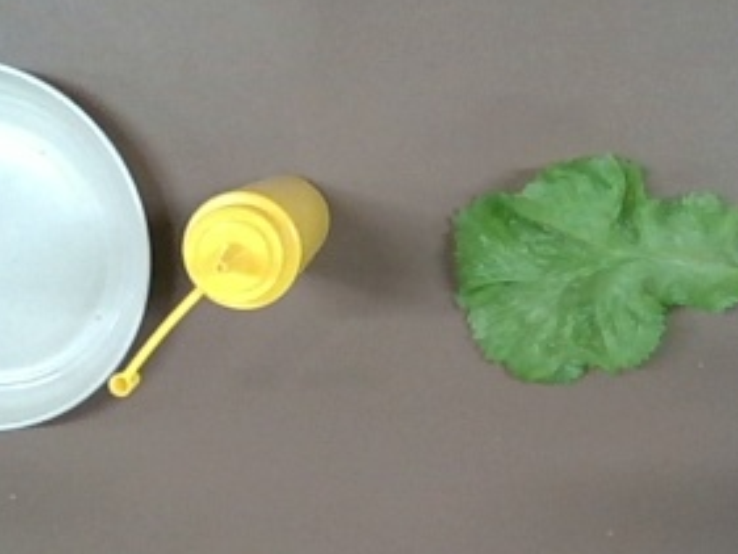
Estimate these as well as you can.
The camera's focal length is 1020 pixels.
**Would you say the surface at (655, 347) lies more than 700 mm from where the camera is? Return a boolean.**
False

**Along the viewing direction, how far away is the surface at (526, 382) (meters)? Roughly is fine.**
I'd estimate 0.55 m.

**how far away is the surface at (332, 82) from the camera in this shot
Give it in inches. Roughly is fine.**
That's 21 in.

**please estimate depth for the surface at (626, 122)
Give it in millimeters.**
Roughly 526 mm.

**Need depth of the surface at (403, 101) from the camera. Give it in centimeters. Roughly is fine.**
Roughly 53 cm.

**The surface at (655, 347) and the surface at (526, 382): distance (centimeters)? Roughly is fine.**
About 7 cm, straight-line.

